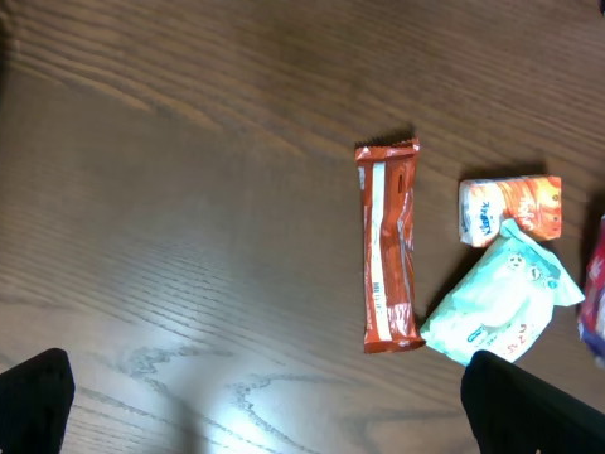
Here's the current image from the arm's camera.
[request] How far forward of the tool tip is the small orange packet at (522, 199), along the tool axis?
[reply] 0.233 meters
[request] How far away from the viewer does the brown-orange snack bar at (387, 163) sit?
[reply] 0.337 meters
[request] Could you tell me how far to the left or right the brown-orange snack bar at (387, 163) is from the fingers?
[reply] right: 0.100 meters
[request] how much distance between gripper fingers and the teal packet at (492, 317)
[reply] 0.297 meters
[request] Gripper needs to go left or right to reach the small orange packet at (522, 199)?
[reply] right
